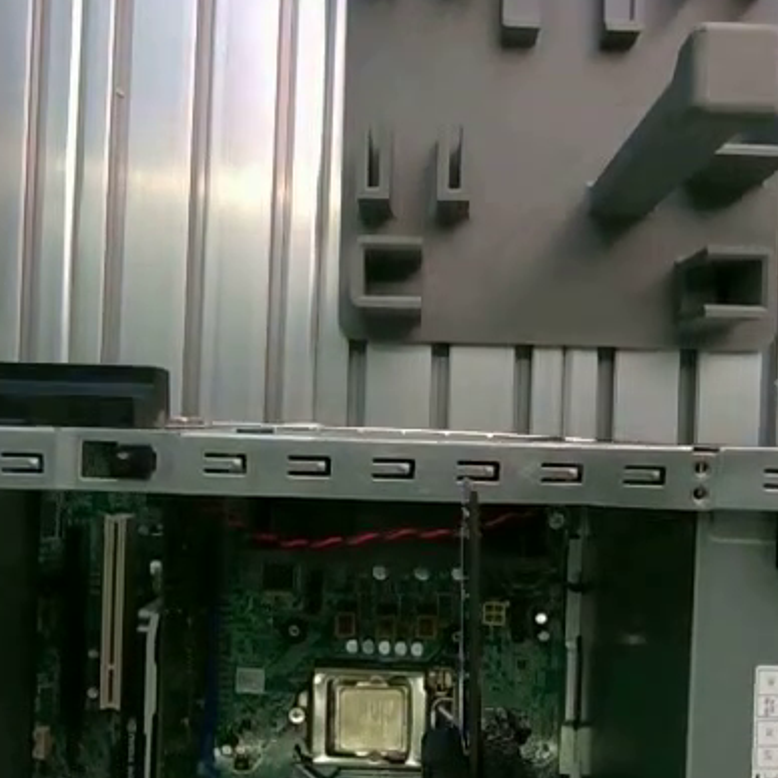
1. Measure the width of the processor socket at pixel 369,712 from the image.
Around 52 mm
2. How far off is the processor socket at pixel 369,712 from whoever took this picture?
Around 359 mm
